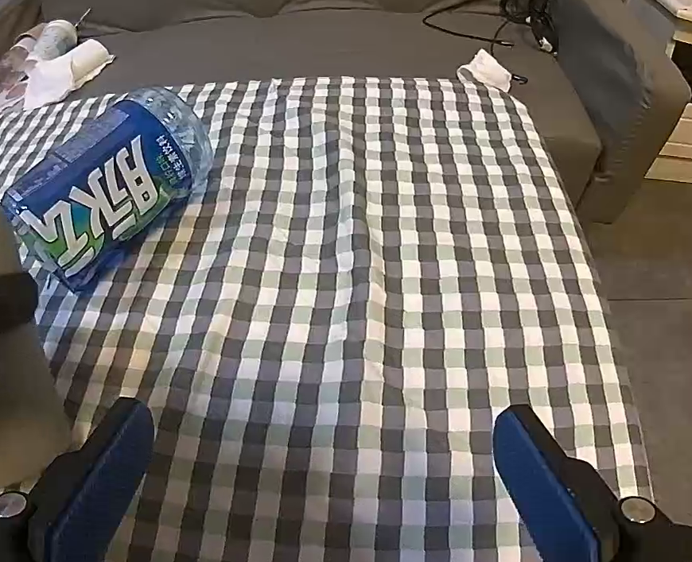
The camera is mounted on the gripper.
Of the point at <472, 246> and the point at <19, 3>, the one nearer the lens is the point at <472, 246>.
From where the picture was taken, the point at <69, 284> is about 22.1 cm away.
The range from the camera to the point at <334, 339> is 22.0 cm.
